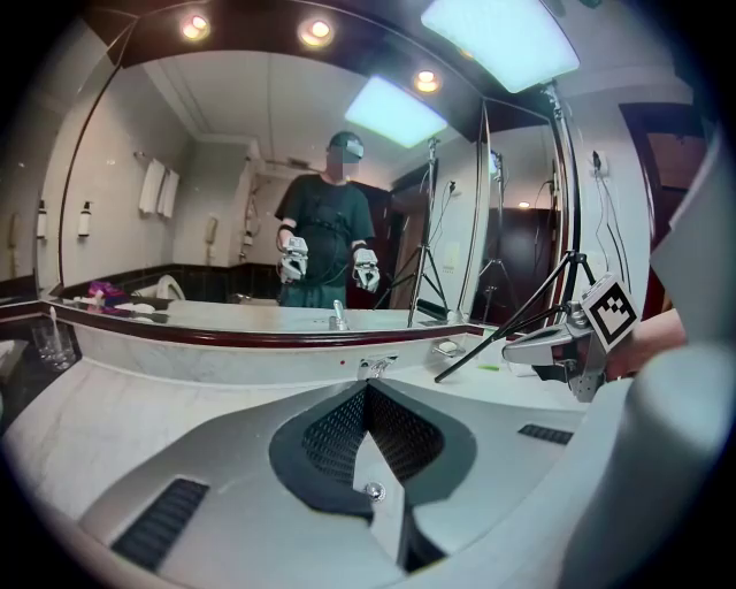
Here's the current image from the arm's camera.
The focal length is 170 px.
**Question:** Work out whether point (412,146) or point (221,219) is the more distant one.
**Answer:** Point (221,219)

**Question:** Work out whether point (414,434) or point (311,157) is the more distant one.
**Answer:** Point (311,157)

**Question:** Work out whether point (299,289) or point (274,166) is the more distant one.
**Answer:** Point (274,166)

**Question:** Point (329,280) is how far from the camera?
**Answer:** Approx. 95.5 centimeters

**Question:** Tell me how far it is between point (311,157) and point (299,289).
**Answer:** Approx. 170.8 centimeters

